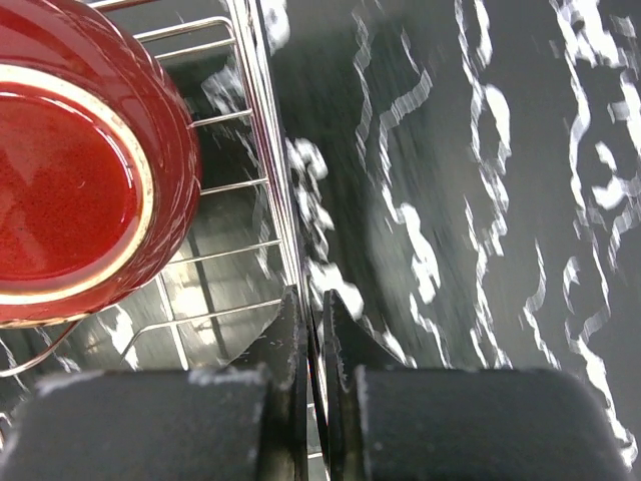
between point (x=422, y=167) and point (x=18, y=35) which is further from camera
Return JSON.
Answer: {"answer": "point (x=422, y=167)"}
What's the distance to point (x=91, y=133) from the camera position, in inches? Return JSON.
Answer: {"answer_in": 3.9}
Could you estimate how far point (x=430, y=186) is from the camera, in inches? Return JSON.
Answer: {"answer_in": 8.3}
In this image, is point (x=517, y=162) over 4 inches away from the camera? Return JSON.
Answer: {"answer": true}
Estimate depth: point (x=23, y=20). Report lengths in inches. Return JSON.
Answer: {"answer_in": 3.6}
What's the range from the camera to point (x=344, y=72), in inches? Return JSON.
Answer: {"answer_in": 7.7}
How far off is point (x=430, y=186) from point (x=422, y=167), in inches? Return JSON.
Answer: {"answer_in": 0.4}
